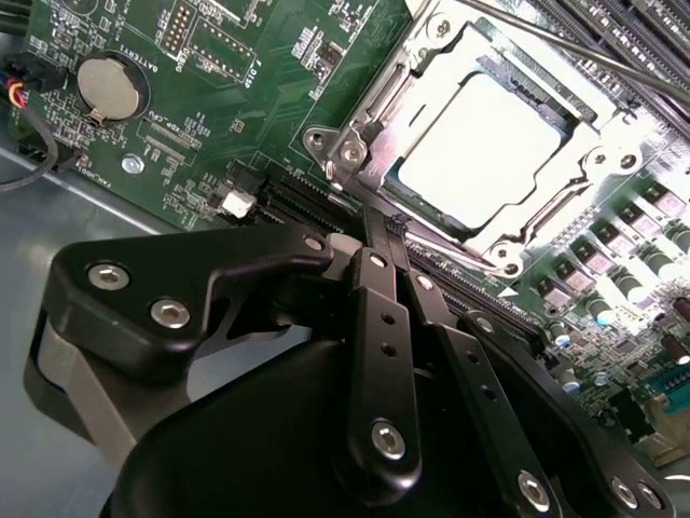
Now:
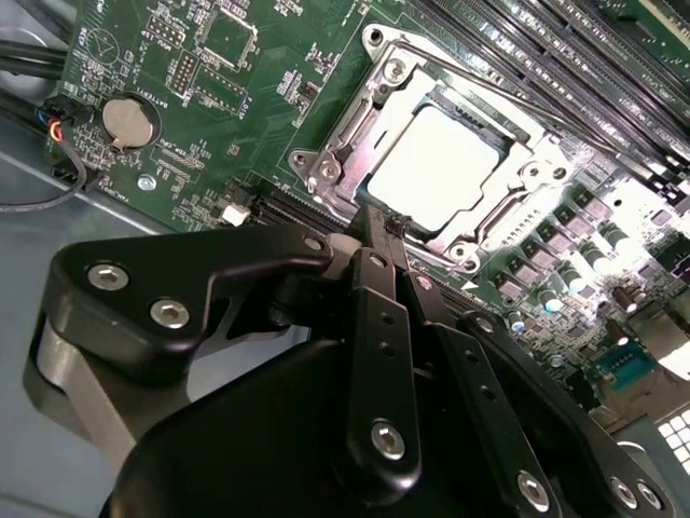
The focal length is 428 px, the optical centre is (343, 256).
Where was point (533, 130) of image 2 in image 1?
[602, 107]
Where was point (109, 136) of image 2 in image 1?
[86, 105]
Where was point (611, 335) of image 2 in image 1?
[667, 351]
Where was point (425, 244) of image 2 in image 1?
[462, 243]
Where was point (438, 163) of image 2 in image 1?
[485, 146]
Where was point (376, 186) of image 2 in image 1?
[409, 172]
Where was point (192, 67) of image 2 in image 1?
[188, 21]
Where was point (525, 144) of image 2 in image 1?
[591, 124]
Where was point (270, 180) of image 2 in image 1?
[280, 164]
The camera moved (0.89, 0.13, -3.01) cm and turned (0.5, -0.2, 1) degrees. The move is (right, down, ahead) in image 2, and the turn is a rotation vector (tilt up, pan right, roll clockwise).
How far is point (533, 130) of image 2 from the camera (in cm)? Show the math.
Same point in image 1: (602, 107)
Lens distortion: small
With the camera's turn undone = (602, 107) rotated by (-0.5, 0.2, -1) degrees = (601, 106)
Parallax in x = 601 − 533 = 68 px
Pixels from centre = 601 − 343 = 258 px
Depth = (focal length × move right − pixels from centre × move ahead) ÷ parallax = (428 × 0.89 − 258 × (-3.01)) ÷ 68 = (380.92 − (-776.58)) ÷ 68 = 1157.5 ÷ 68 = 17.0 cm
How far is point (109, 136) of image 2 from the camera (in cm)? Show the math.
Same point in image 1: (86, 105)
Lens distortion: small
With the camera's turn undone = (86, 105) rotated by (-0.5, 0.2, -1) degrees = (86, 114)
Parallax in x = 86 − 109 = -23 px
Pixels from centre = 86 − 343 = -257 px
Depth = (focal length × move right − pixels from centre × move ahead) ÷ parallax = (428 × 0.89 − (-257) × (-3.01)) ÷ (-23) = (380.92 − 773.57) ÷ (-23) = -392.65 ÷ (-23) = 17.1 cm
